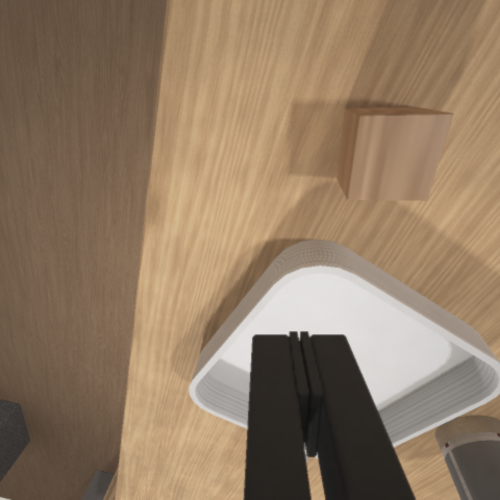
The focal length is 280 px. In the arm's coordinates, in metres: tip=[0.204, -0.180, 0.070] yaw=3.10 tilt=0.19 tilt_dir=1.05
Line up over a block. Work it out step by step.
Block: at (391, 152)
Where the gripper would land: (293, 214)
Error right in the picture: about 0.037 m
Error up in the picture: about 0.046 m
Picture right, in the arm's axes = (cos(yaw), sin(yaw)) = (cos(3.10), sin(3.10)) = (-0.999, 0.042)
Picture up, in the arm's axes = (-sin(yaw), cos(yaw)) = (-0.042, -0.999)
Move = error right * picture right + error up * picture up = 0.037 * (-0.999, 0.042) + 0.046 * (-0.042, -0.999) = (-0.039, -0.044) m
New position = tip + move = (0.204, -0.180) + (-0.039, -0.044) = (0.165, -0.224) m
Length of the move = sqrt((-0.039)^2 + (-0.044)^2) = 0.059 m
Lined up already (within 0.02 m)? 0.059 >= 0.02, so no
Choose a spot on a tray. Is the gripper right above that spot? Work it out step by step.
Tray: at (377, 333)
Where the gripper would land: (293, 214)
Error right in the picture: about 0.070 m
Error up in the picture: about -0.095 m
Picture right, in the arm's axes = (cos(yaw), sin(yaw)) = (cos(3.10), sin(3.10)) = (-0.999, 0.042)
Picture up, in the arm's axes = (-sin(yaw), cos(yaw)) = (-0.042, -0.999)
Move = error right * picture right + error up * picture up = 0.070 * (-0.999, 0.042) + (-0.095) * (-0.042, -0.999) = (-0.066, 0.098) m
New position = tip + move = (0.204, -0.180) + (-0.066, 0.098) = (0.138, -0.082) m
Length of the move = sqrt((-0.066)^2 + 0.098^2) = 0.118 m
Lined up (within 0.02 m)? 0.118 >= 0.02, so no
